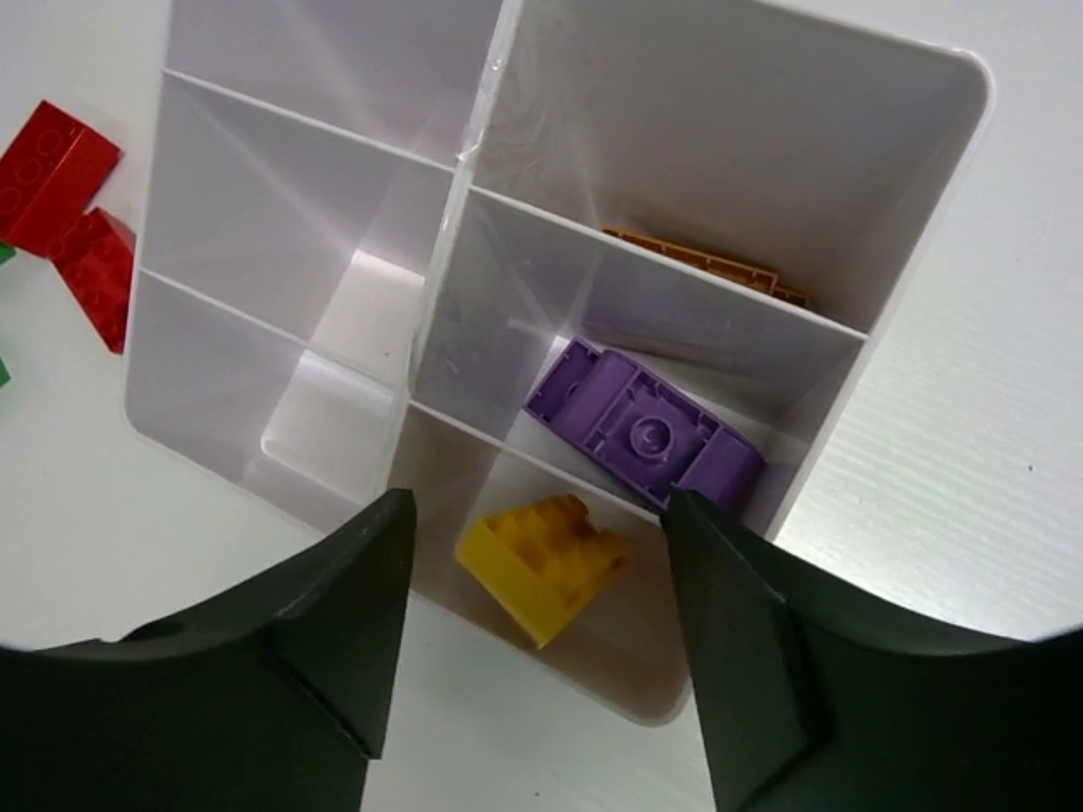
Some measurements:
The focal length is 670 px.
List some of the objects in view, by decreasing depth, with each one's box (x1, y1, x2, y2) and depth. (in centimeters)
1. red toy block: [0, 102, 120, 257], 29.6 cm
2. red toy block: [49, 208, 134, 354], 28.5 cm
3. white plastic organizer box: [125, 0, 988, 724], 24.2 cm
4. brown plastic toy part: [773, 286, 811, 308], 23.0 cm
5. brown plastic toy part: [602, 228, 778, 294], 22.5 cm
6. purple plastic toy part: [525, 340, 763, 509], 20.6 cm

